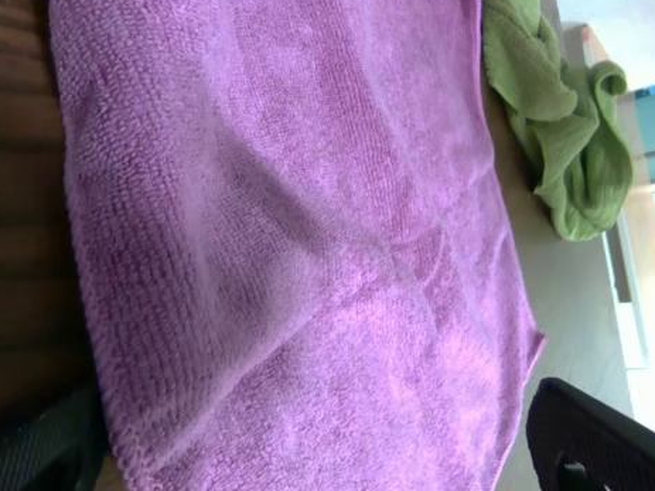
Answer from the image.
(1) After spinning the image half a turn, is the green towel seen at (558,95) on the left-hand side?
Solution: Yes
(2) Is the horizontal gap from the green towel seen at (558,95) to the left edge bigger than half the image width?
Solution: Yes
